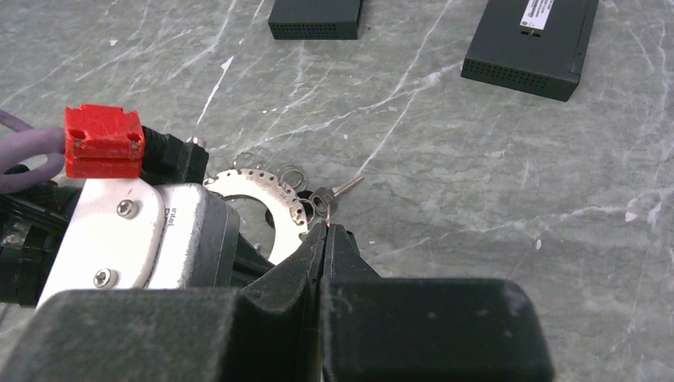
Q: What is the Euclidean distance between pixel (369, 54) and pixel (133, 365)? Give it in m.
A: 0.385 m
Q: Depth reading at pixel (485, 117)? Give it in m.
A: 0.322 m
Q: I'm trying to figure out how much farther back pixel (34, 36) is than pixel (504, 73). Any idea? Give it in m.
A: 0.155 m
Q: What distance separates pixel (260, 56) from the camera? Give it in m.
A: 0.397 m
